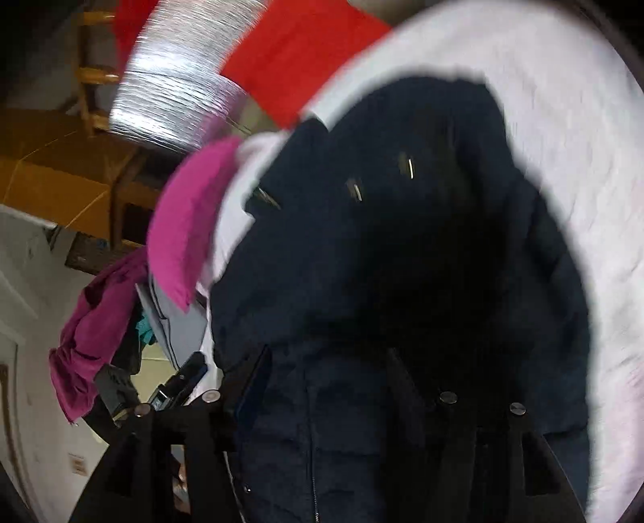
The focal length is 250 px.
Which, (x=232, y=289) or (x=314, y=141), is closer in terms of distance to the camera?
(x=314, y=141)

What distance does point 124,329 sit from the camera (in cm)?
60.6

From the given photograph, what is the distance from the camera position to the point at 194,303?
0.66 m

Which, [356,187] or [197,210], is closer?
[356,187]

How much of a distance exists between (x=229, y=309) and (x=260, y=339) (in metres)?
0.11

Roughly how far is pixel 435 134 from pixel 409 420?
0.563 feet

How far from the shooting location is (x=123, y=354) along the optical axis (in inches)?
23.83

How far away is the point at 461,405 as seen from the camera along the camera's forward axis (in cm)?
6.7

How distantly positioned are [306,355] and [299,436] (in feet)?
0.26

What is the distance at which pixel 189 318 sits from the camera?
2.101 ft

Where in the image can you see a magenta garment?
(97, 322)

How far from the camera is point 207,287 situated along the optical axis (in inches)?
24.61

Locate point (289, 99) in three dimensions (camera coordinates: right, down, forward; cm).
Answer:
(-8.4, -42.5, 45.8)

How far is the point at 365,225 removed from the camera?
179 mm

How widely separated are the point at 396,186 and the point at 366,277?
69 millimetres

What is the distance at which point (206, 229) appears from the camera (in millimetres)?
498

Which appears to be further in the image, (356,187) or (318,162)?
(318,162)

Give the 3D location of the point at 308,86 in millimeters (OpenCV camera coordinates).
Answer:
(-38, -432, 422)
